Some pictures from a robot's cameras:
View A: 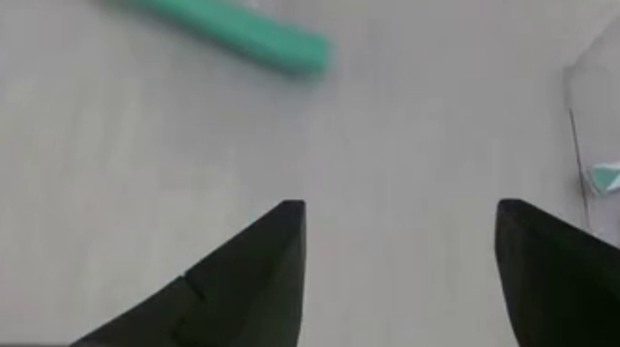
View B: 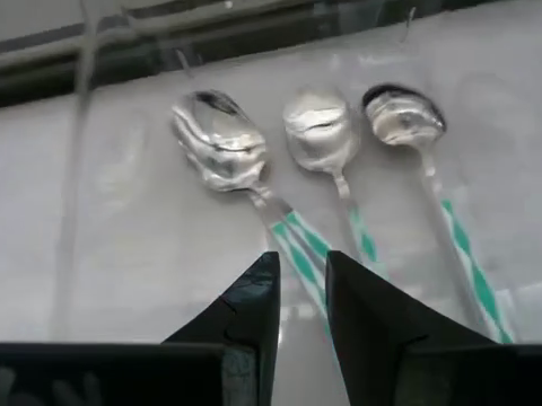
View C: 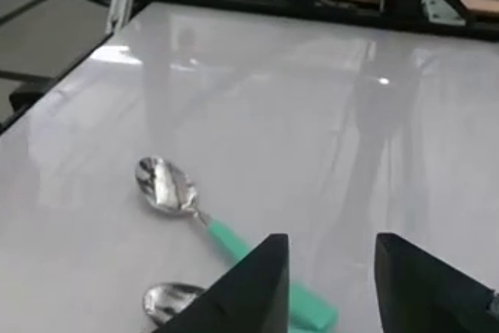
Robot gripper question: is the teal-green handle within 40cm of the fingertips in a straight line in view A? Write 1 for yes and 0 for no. 1
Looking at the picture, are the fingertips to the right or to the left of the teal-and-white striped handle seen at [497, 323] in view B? Left.
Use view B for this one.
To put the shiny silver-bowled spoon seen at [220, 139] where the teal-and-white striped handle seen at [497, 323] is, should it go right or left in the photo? Right.
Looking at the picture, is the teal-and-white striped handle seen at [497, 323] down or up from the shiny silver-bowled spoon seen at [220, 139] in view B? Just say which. Down.
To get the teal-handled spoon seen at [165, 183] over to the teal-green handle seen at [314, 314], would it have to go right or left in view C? Right.
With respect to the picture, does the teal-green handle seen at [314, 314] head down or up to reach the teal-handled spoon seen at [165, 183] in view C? Up.
